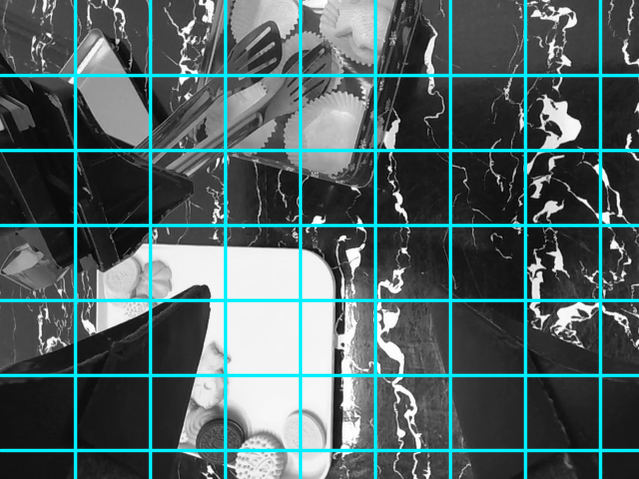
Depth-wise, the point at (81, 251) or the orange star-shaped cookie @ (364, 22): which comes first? the point at (81, 251)
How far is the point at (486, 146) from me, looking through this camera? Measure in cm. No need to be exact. 31 centimeters
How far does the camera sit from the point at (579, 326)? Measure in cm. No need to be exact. 28 centimeters
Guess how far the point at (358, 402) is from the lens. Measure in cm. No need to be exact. 35 centimeters
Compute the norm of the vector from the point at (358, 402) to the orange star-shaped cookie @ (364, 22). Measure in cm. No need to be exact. 33 centimeters
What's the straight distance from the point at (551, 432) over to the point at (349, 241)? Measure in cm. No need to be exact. 28 centimeters
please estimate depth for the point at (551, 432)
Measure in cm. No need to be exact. 7 centimeters
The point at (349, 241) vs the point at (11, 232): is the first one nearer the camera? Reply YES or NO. NO
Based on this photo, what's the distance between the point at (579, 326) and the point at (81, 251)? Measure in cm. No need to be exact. 33 centimeters
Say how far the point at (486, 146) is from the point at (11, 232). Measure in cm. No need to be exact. 31 centimeters
